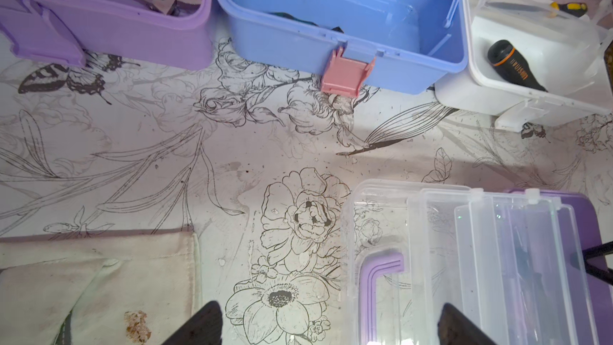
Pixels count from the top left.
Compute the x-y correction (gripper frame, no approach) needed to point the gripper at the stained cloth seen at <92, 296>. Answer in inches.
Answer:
Move the gripper 7.7 in left and 3.1 in down.
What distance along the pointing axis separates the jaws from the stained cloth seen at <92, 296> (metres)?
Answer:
It's 0.071 m.
